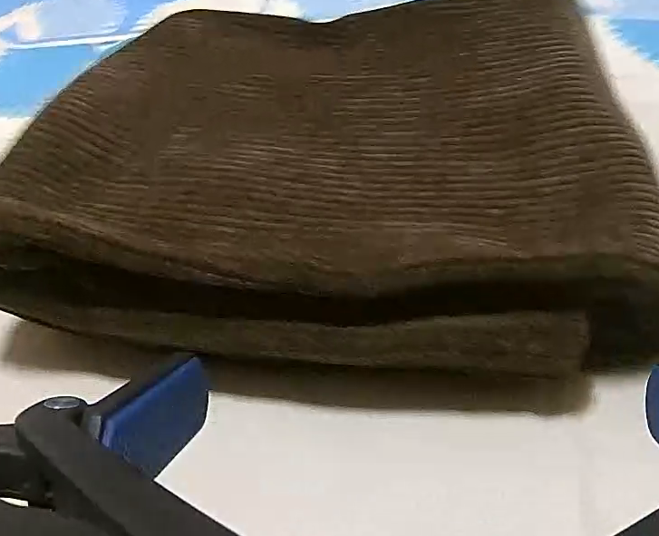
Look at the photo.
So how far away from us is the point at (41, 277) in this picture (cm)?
I'd say 28.5 cm.

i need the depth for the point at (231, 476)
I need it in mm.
252 mm.

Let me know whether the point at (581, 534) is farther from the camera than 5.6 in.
yep

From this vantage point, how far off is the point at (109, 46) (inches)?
It's roughly 24.2 in from the lens.

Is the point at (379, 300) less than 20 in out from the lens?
yep

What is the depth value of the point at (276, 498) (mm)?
I'd say 243 mm.

